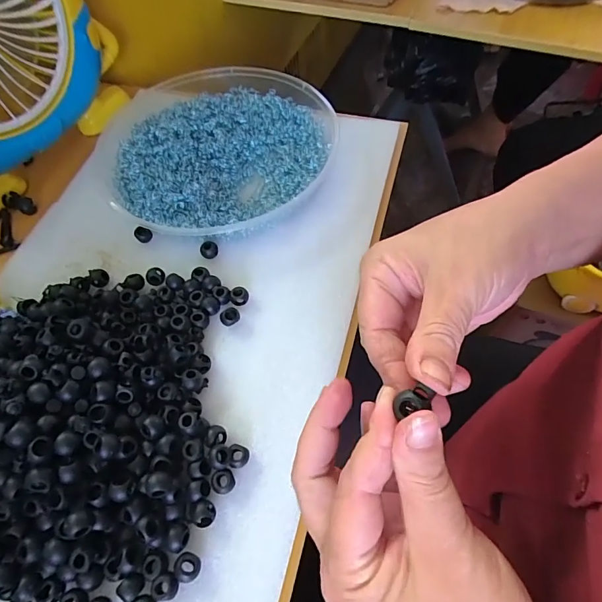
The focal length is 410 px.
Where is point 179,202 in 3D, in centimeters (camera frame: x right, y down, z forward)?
(-11.3, -9.2, 38.0)

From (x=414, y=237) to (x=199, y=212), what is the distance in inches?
9.00

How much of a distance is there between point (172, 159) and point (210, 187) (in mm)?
51

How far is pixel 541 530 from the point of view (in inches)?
8.23

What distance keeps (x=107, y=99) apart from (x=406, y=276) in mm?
497

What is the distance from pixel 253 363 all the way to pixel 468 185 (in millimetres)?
1161

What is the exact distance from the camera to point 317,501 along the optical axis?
0.192m

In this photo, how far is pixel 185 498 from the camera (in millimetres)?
267

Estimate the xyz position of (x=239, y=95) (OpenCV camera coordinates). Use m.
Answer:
(-0.073, -0.244, 0.482)

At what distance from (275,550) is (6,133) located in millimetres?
482

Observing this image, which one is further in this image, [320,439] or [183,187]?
[183,187]

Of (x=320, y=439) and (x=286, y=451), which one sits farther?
(x=286, y=451)

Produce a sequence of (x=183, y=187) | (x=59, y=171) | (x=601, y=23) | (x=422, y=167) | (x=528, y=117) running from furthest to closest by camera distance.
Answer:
(x=528, y=117)
(x=422, y=167)
(x=601, y=23)
(x=59, y=171)
(x=183, y=187)

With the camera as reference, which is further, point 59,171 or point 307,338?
point 59,171

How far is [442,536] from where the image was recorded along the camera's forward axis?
0.155m

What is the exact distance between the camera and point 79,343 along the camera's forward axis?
0.966ft

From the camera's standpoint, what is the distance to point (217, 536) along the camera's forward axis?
265 mm

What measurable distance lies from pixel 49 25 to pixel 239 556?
0.549m

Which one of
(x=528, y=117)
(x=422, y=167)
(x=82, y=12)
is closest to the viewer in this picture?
(x=82, y=12)

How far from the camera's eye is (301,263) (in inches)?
14.69

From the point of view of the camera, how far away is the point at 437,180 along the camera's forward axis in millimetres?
1379

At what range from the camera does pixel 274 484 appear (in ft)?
0.909

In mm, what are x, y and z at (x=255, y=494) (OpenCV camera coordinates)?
(-31, 131, 275)
